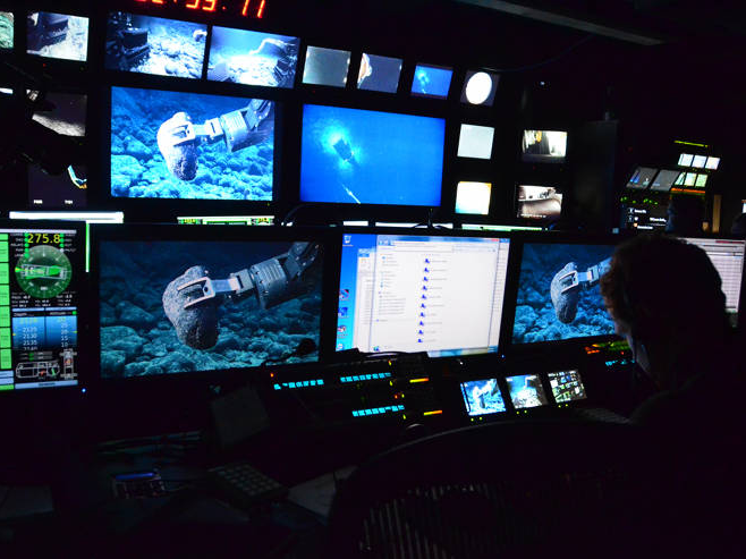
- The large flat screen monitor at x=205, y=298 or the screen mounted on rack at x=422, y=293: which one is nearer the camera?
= large flat screen monitor
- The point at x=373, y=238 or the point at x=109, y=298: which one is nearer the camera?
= point at x=109, y=298
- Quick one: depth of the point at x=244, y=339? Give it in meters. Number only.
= 2.02
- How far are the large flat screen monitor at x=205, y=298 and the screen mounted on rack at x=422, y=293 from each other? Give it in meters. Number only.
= 0.58
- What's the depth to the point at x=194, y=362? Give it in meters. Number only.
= 1.97
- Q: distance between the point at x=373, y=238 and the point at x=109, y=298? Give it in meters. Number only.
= 0.65
